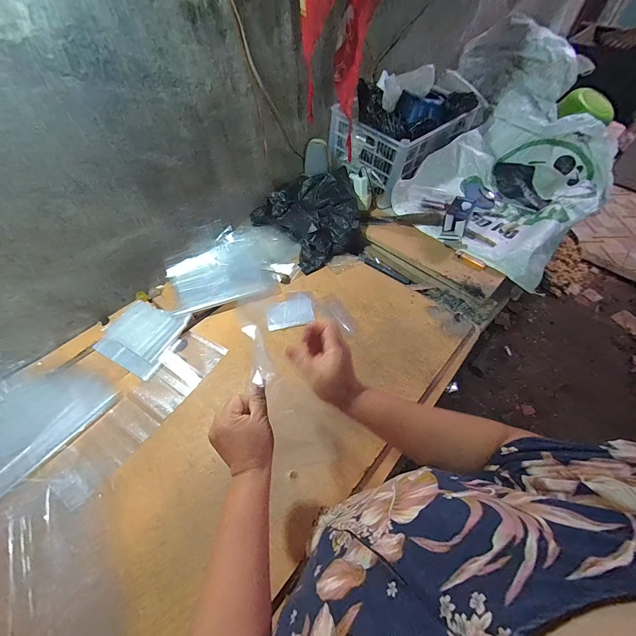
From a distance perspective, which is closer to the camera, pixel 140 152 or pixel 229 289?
pixel 140 152

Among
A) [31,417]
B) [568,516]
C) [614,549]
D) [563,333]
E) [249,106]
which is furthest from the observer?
[563,333]

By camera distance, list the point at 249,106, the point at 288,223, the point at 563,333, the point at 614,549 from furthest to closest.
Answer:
the point at 563,333, the point at 288,223, the point at 249,106, the point at 614,549

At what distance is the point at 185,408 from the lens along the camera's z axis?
608mm

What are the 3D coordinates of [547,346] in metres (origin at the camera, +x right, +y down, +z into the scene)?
(1.190, 0.149, 1.551)

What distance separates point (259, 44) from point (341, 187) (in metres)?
0.359

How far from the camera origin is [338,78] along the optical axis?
0.738m

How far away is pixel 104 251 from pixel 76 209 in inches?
4.25

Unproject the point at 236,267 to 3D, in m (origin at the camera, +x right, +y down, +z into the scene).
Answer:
(-0.226, -0.139, 0.828)

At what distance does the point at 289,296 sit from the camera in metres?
0.788

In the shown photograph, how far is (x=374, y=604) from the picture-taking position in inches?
8.45

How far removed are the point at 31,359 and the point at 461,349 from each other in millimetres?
971

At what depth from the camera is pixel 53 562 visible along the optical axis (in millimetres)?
463

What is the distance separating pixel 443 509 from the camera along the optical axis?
0.824 ft

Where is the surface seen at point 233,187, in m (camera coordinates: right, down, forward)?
(-0.231, -0.355, 0.818)

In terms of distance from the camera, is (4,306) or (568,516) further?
(4,306)

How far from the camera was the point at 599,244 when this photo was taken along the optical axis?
2.019 meters

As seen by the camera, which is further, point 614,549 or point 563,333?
point 563,333

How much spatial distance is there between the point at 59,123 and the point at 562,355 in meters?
2.021

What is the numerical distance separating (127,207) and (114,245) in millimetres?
93

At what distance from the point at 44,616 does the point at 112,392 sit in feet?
1.119

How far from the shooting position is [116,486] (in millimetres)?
523

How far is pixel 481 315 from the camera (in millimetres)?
746
